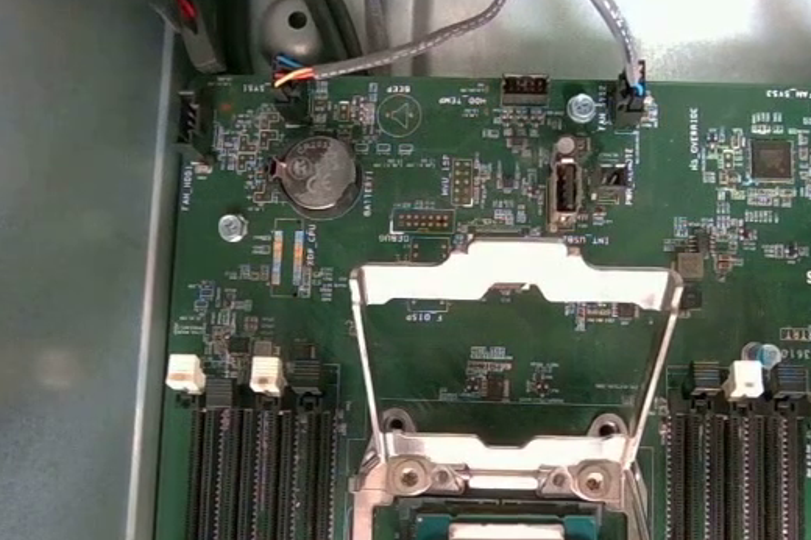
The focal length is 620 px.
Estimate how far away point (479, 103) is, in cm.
17.0
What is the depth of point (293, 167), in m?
0.164
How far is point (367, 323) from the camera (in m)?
0.165
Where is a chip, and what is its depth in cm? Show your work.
Pixel: (771, 153)
Edges: (750, 159), (791, 159)
Span in the image = 791 − 750 = 41 px
Actual span ≈ 1.1 cm
Depth = focal length × actual span ÷ span in the image = 620 × 1.1 ÷ 41 = 16.6 cm
